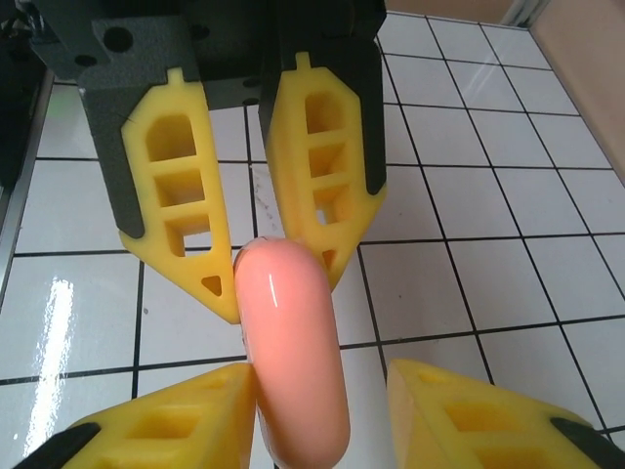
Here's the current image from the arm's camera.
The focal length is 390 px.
Q: distance between the surface at (229, 366) and the surface at (244, 427)? Tell me briefly. Answer: approx 0.5 inches
Looking at this photo, what's the depth of the surface at (244, 427)? Answer in a sentence. Answer: The camera is 3.2 inches from the surface at (244, 427).
I want to know how far the surface at (286, 397) is from the camera. Tell me briefly. Answer: Looks like 3.4 inches.
More than 6.5 inches between the camera and the surface at (258, 180)? Write 1 for yes and 0 for no. Answer: 1
